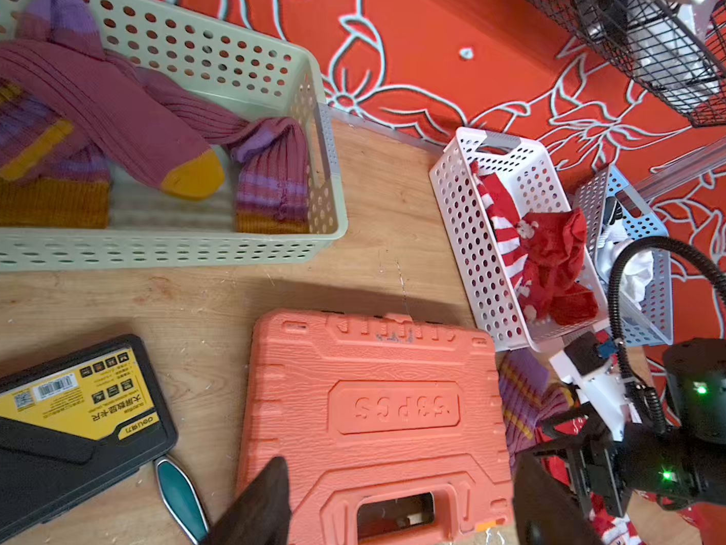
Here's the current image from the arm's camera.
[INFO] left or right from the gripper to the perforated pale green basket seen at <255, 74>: left
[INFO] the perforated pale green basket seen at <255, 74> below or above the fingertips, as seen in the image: above
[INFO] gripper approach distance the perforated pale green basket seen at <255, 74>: 14.5 in
